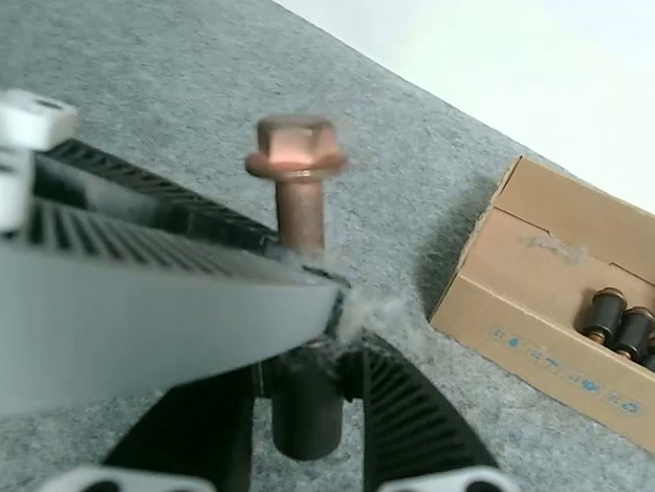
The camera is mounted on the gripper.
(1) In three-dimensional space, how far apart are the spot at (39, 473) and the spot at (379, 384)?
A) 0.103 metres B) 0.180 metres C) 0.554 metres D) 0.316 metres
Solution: B
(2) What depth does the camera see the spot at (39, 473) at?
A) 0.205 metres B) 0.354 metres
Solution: A
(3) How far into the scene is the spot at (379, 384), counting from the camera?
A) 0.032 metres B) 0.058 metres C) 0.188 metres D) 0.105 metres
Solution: D
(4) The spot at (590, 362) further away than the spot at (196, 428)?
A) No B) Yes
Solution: B
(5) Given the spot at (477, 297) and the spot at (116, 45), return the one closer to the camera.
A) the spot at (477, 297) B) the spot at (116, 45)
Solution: A
